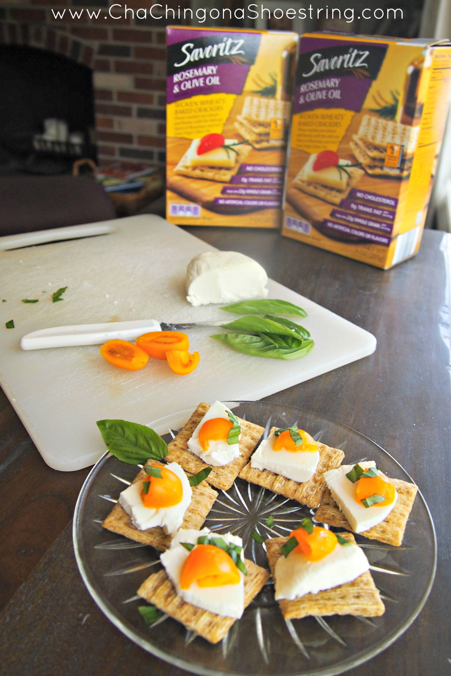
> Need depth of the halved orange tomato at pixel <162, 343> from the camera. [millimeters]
498
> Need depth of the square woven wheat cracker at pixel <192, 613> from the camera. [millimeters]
326
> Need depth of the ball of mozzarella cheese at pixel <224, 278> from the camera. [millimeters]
566
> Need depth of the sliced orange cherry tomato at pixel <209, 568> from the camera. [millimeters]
331
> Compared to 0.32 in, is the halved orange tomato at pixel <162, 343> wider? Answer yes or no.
yes
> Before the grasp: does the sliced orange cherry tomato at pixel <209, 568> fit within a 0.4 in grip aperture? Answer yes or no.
no
